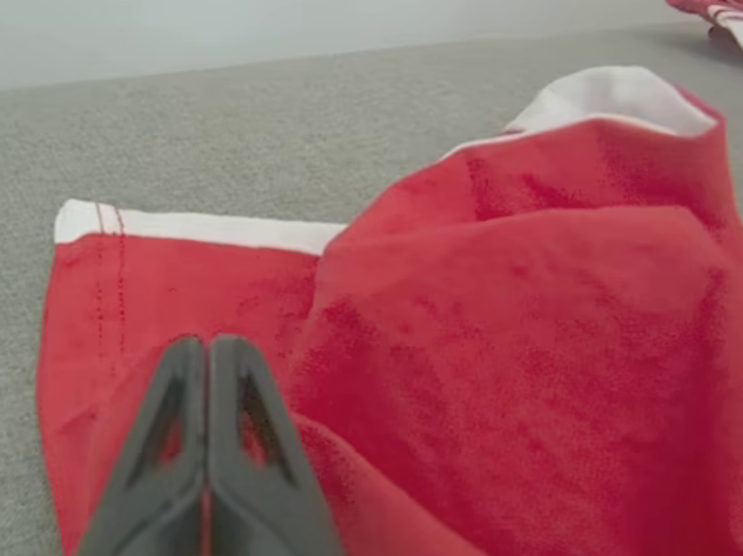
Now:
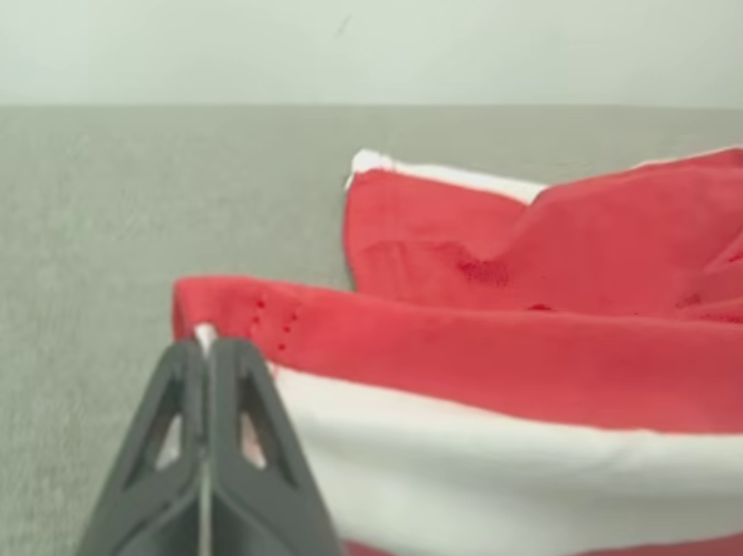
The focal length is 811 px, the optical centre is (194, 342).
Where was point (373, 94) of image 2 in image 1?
[155, 60]
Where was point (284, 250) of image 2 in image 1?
out of view
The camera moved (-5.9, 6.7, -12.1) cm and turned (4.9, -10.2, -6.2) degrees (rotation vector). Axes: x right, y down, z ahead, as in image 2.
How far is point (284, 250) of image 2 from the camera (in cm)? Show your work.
Same point in image 1: out of view, so can't triangulate
Depth by eye ≈ 30.4 cm
